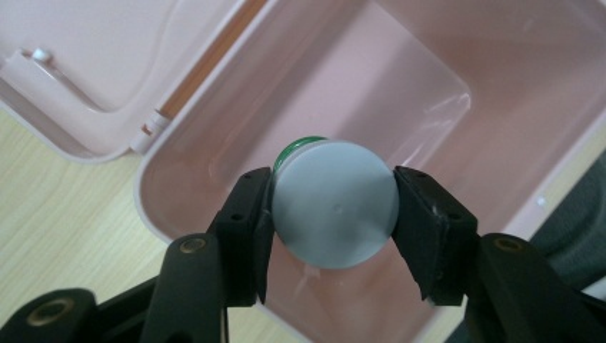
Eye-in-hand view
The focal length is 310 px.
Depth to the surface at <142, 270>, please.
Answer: Around 10.5 inches.
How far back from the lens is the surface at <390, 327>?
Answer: Around 6.7 inches.
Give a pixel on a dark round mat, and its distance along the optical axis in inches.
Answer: I can't spot any dark round mat.
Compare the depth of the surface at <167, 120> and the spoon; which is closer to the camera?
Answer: I don't see any spoon in this image.
